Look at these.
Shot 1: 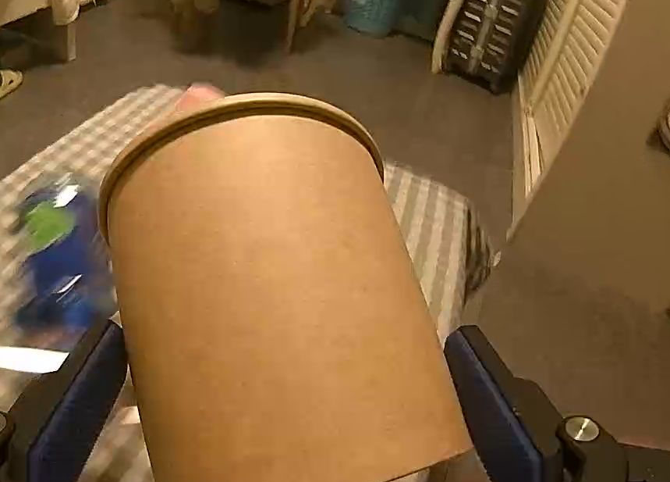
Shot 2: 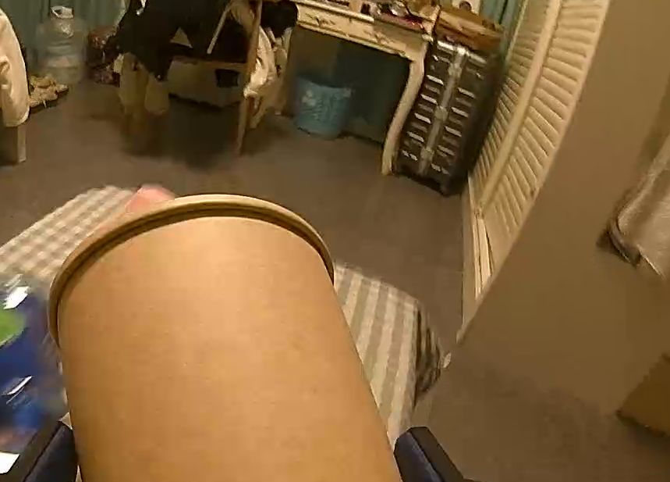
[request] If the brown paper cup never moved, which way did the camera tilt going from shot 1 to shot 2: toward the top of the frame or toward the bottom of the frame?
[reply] Toward the top of the frame
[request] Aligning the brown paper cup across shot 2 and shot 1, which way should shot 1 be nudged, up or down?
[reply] Down
